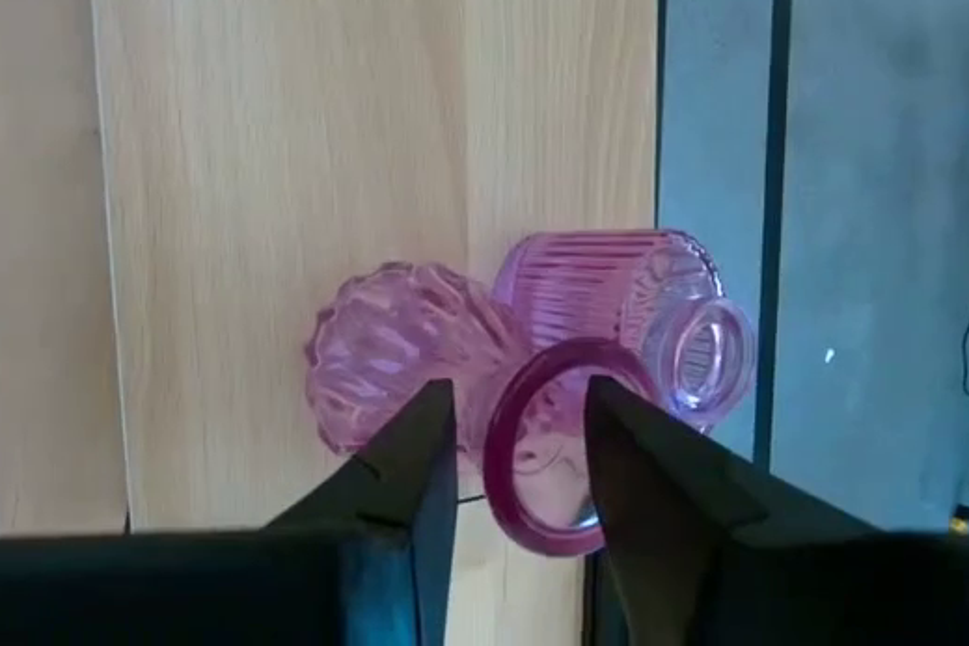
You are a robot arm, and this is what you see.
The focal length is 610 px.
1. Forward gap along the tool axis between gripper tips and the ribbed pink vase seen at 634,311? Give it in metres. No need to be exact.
0.06 metres
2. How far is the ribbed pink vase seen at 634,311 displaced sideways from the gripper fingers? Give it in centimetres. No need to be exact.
4 centimetres to the right
